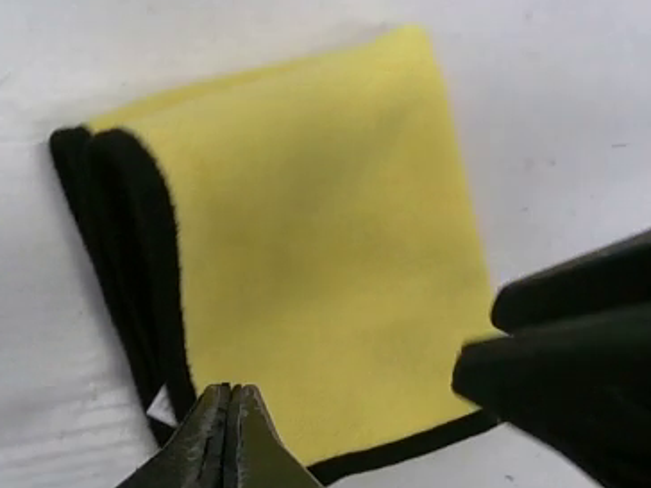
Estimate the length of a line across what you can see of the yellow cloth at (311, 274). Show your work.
True span ≈ 14.1 cm
Edge pixels: (257, 71), (359, 449)
Span in the image = √((359 - 257)² + (449 - 71)²) = 392 px
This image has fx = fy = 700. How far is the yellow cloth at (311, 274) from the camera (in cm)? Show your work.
Depth = focal length × true span / span in the image = 700 × 14.1 / 392 = 25.2 cm
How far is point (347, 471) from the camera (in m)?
0.26
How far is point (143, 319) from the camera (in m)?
0.23
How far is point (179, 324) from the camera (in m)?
0.23
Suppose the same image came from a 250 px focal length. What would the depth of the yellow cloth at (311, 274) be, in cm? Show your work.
Depth = focal length × true span / span in the image = 250 × 14.1 / 392 = 9.0 cm
